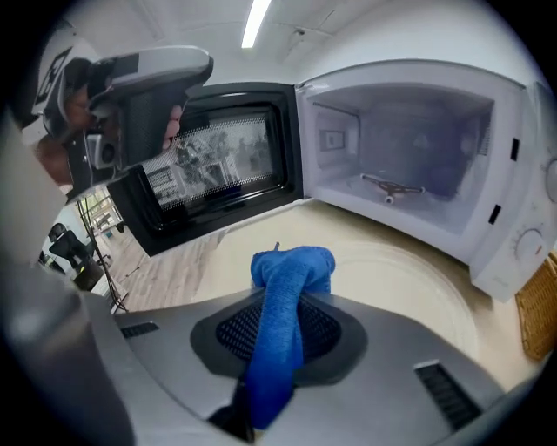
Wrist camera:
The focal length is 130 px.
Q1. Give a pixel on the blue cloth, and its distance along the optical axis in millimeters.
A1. (291, 270), 90 millimetres

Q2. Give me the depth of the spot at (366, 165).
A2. About 382 millimetres

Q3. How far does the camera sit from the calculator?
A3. The camera can't see the calculator from here.

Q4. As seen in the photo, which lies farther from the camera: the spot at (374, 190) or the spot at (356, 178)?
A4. The spot at (356, 178)

